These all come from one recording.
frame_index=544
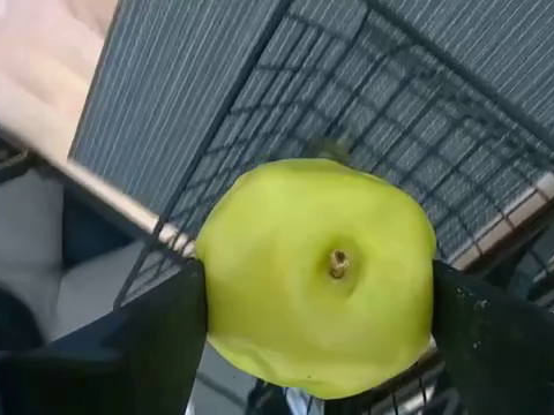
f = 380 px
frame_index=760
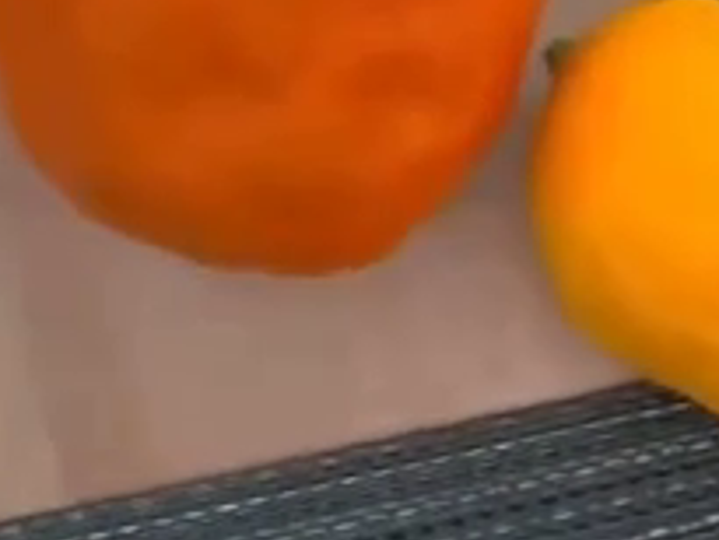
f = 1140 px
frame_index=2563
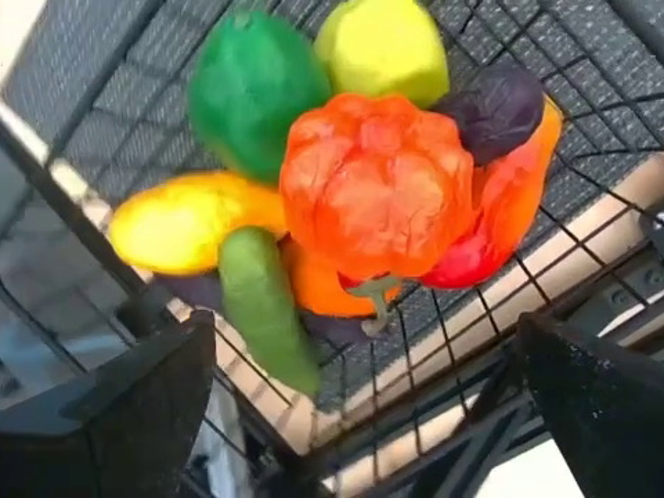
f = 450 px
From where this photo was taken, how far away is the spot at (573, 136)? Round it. 27 centimeters.
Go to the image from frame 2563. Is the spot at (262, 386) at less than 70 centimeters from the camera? Yes.
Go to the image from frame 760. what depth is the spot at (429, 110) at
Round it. 14 centimeters.
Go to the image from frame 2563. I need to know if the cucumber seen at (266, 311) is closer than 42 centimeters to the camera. Yes.
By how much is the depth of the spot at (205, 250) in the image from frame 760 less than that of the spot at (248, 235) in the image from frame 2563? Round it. 6 centimeters.
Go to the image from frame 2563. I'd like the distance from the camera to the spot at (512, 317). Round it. 30 centimeters.
